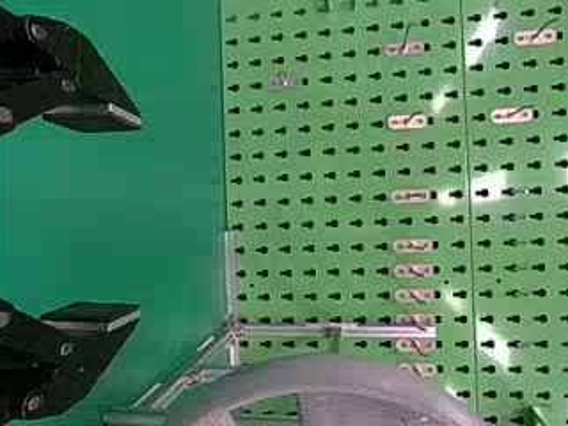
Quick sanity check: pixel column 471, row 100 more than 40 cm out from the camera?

yes

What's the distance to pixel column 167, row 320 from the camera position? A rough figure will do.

57 cm

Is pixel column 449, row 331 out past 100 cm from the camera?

no

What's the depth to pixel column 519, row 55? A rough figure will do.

72 cm

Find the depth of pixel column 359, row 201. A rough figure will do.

79 cm

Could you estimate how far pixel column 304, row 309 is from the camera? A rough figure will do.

79 cm

